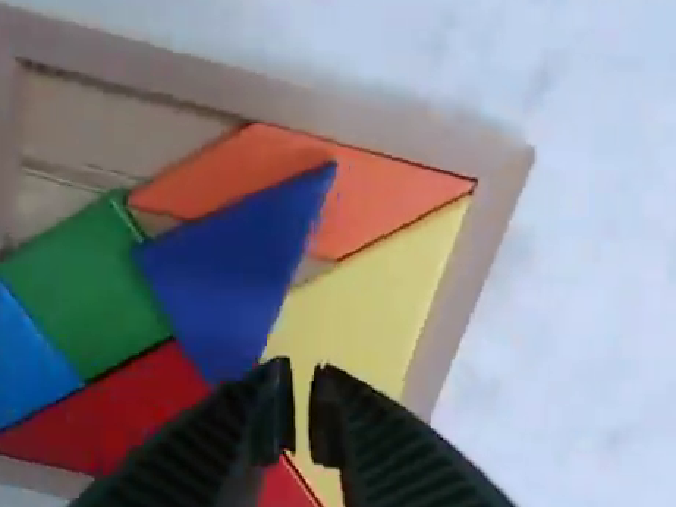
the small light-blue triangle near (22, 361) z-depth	15.5cm
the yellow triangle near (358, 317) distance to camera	14.9cm
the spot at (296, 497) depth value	16.9cm
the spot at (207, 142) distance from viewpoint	14.2cm
